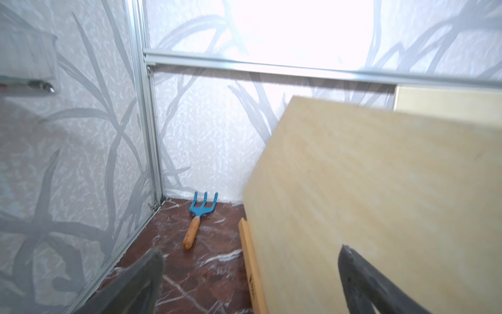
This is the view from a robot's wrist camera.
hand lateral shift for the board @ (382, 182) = right 13.7cm
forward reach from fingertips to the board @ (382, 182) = 8.8cm
